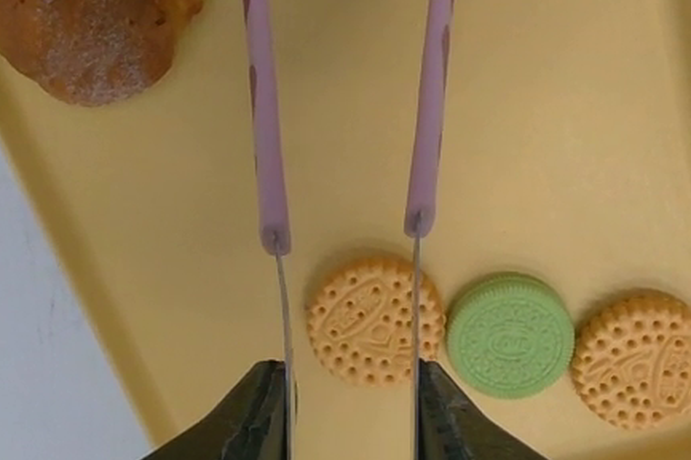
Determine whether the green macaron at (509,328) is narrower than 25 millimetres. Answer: no
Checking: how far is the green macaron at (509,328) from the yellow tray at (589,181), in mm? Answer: They're about 56 millimetres apart.
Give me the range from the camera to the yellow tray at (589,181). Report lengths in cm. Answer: The depth is 22.9 centimetres.
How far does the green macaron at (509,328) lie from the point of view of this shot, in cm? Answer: Roughly 24.3 centimetres.
